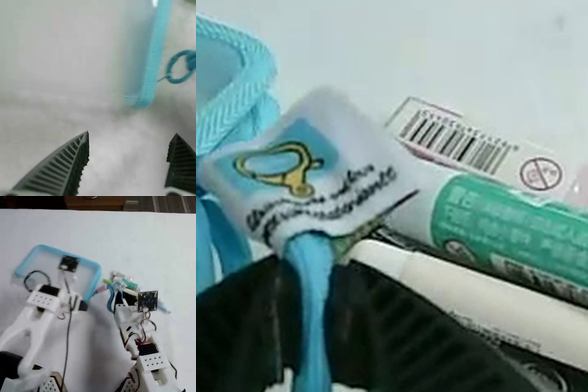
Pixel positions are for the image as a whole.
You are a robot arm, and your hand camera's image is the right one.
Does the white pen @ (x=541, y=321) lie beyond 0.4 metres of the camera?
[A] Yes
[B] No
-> [B]
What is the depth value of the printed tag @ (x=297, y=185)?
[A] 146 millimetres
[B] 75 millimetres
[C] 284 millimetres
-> [A]
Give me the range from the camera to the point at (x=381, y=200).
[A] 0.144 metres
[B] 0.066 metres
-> [A]
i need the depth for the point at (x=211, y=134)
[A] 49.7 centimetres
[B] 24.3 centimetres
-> [B]
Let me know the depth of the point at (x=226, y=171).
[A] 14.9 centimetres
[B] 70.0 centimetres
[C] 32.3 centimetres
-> [A]
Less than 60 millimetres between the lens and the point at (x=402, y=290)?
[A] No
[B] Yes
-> [A]
